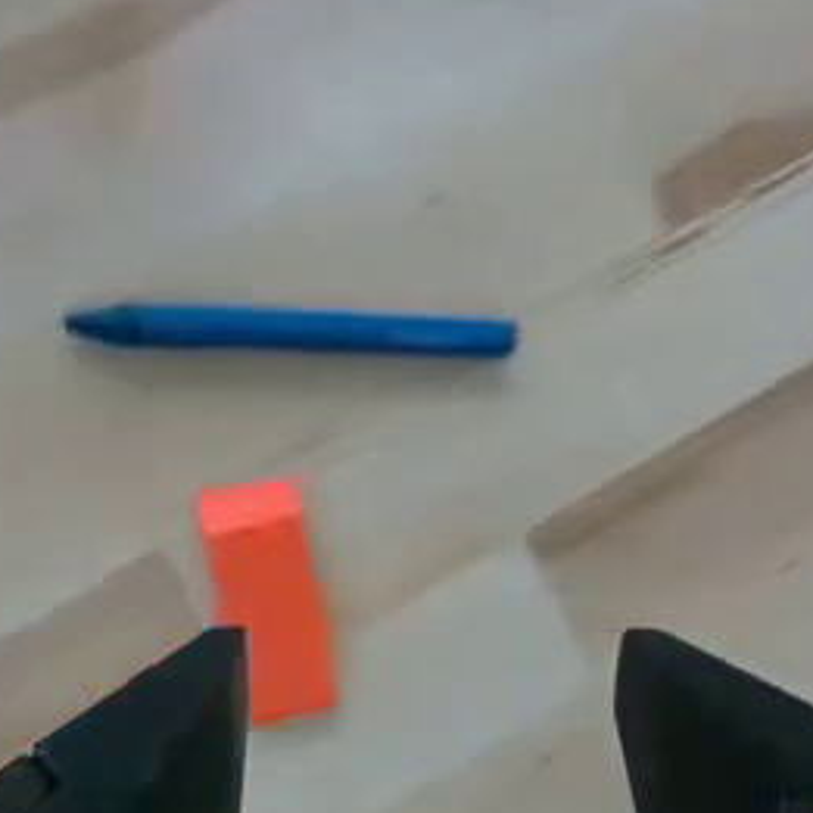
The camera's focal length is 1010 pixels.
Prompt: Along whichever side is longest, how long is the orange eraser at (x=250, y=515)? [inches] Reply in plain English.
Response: A ruler laid along the orange eraser at (x=250, y=515) would read about 2 inches.

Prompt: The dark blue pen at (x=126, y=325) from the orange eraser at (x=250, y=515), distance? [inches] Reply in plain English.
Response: The 3D distance between the dark blue pen at (x=126, y=325) and the orange eraser at (x=250, y=515) comes to 2 inches.

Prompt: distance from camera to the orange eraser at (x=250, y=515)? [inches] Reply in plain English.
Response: The orange eraser at (x=250, y=515) is at a depth of 8 inches.

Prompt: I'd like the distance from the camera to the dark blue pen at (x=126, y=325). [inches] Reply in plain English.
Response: From the lens, the dark blue pen at (x=126, y=325) is about 7 inches away.

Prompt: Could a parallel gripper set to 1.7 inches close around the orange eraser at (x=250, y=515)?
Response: yes

